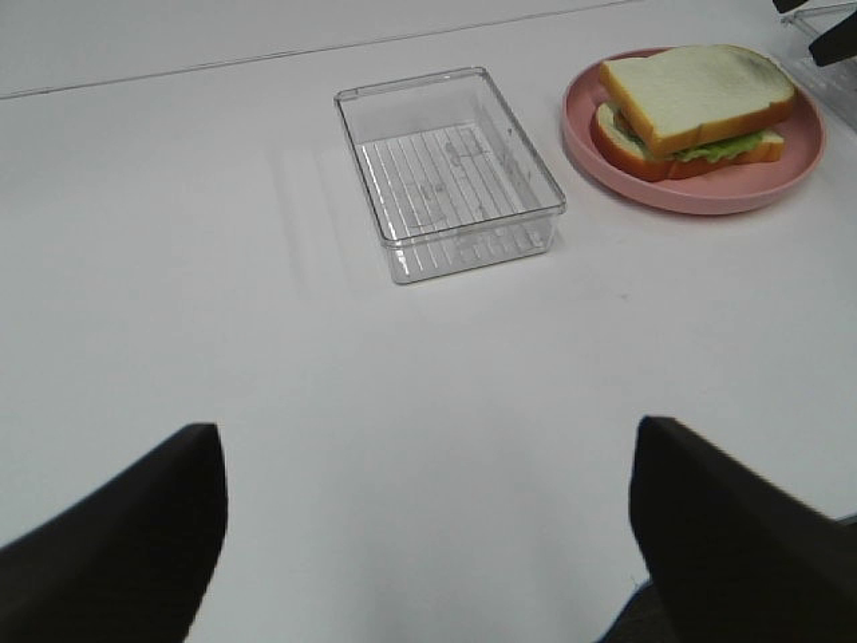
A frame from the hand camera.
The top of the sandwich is 0.056 m above the table.
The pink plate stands 0.029 m high.
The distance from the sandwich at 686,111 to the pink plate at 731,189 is 0.073 m.
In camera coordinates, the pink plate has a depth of 0.526 m.
